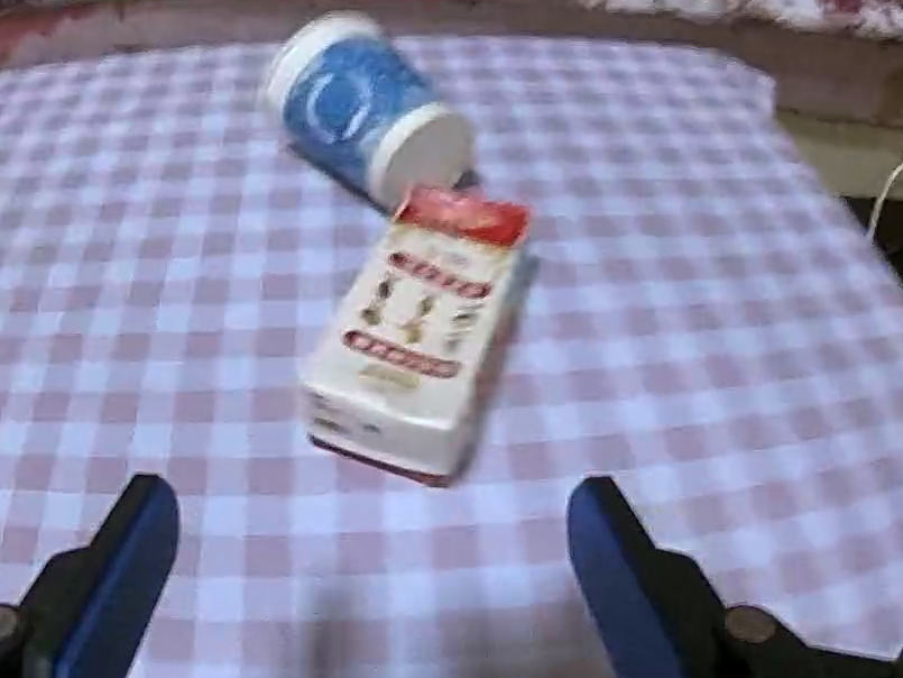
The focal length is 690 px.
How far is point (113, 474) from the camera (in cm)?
22.2
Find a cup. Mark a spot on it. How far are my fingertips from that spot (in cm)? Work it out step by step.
Where the fingertips would meet: at (365, 486), depth: about 13.1 cm
Cup: at (351, 103), depth: about 28.5 cm
Forward = object depth - fingertip depth = 28.5 - 13.1 = 15.4 cm
Right of the fingertips: about -0.6 cm
Down from the fingertips: about -12.2 cm
Straight-line distance = sqrt(forward^2 + right^2 + down^2) = sqrt(15.4^2 + (-0.6)^2 + (-12.2)^2) = 19.7 cm
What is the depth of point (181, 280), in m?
0.285
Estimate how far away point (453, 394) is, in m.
0.202
